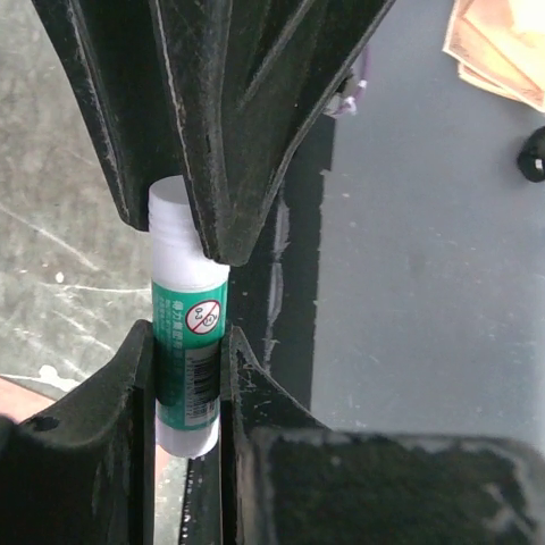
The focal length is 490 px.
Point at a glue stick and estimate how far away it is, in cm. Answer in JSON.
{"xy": [187, 275], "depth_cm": 11.4}
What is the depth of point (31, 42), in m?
0.433
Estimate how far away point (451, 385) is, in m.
0.567
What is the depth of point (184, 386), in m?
0.129
